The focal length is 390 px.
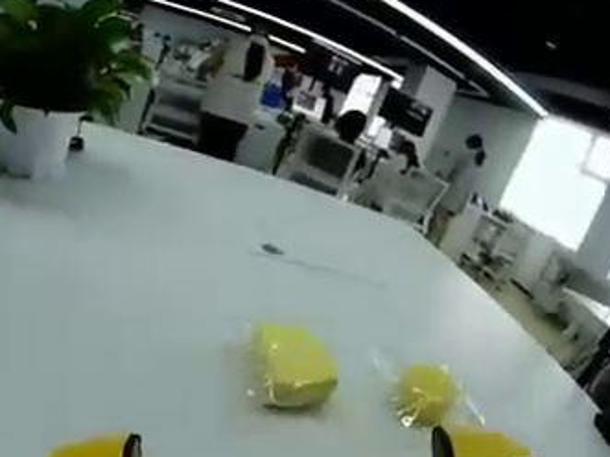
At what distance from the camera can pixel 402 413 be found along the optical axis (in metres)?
0.398

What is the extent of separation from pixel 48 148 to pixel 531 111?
6.485m

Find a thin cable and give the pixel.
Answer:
[308, 260]

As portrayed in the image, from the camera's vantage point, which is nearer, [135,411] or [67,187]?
[135,411]

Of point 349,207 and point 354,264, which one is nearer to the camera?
point 354,264

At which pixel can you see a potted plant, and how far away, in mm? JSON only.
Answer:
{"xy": [39, 80], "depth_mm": 461}

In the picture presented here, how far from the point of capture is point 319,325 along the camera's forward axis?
0.526 metres

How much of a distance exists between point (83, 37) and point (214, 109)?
2435 mm

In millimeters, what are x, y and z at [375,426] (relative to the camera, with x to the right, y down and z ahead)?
(76, 208, 370)

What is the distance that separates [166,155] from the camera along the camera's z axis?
1013 millimetres

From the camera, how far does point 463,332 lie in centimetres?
70.2

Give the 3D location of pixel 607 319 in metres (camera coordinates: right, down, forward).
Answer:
(1.845, 0.509, 1.789)

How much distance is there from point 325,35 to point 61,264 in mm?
7058

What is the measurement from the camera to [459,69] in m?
5.803

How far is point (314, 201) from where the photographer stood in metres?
1.174

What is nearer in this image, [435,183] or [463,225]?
[435,183]

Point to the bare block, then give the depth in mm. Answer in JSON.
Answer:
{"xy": [292, 367], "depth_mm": 353}

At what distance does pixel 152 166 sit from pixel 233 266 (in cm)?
43.4

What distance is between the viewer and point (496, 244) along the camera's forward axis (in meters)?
4.472

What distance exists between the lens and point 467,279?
1.100 m
